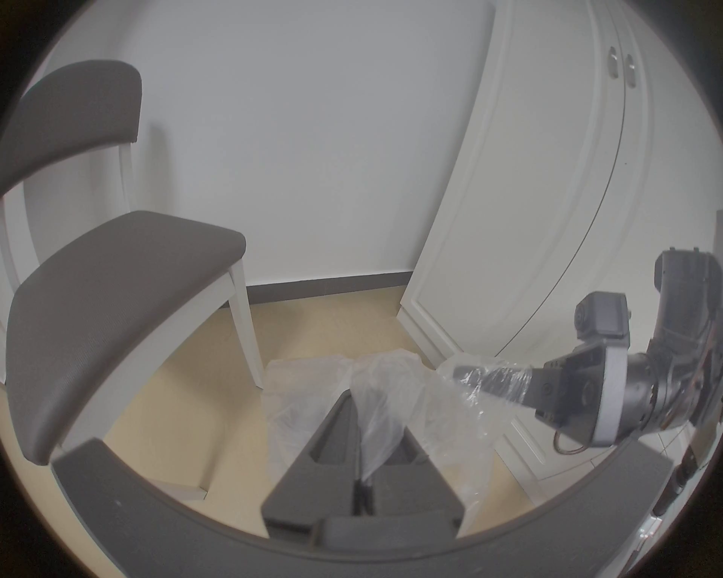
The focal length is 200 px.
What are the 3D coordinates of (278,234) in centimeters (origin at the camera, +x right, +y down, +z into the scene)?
(-27.9, -18.7, 61.2)

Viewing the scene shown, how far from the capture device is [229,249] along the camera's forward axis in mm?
222

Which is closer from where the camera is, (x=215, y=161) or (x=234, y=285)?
(x=234, y=285)

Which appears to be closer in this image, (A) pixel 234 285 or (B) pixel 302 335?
(A) pixel 234 285

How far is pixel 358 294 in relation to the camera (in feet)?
3.084

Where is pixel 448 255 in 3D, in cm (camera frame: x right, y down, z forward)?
(27.1, -10.7, 56.9)

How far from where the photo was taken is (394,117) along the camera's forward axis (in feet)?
1.696

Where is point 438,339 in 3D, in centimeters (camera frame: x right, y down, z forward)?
(26.6, 17.1, 63.5)

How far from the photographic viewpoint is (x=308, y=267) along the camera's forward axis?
2.468 ft

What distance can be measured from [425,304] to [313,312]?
439 millimetres

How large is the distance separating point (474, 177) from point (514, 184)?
118 millimetres

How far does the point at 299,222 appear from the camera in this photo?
622mm

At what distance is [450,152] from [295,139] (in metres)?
0.636

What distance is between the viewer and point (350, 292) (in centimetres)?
93.4

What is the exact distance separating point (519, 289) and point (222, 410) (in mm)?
810

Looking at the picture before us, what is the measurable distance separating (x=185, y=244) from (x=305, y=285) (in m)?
0.602

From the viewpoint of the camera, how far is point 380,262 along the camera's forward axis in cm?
91.2

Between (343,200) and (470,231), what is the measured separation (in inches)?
16.82

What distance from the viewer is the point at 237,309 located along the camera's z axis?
304mm

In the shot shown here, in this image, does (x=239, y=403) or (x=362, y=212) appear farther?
(x=362, y=212)

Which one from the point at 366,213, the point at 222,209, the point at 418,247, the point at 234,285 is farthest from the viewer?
the point at 418,247

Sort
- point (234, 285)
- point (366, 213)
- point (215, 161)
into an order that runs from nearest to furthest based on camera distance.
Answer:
1. point (234, 285)
2. point (215, 161)
3. point (366, 213)

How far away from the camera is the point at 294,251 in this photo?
2.233 feet
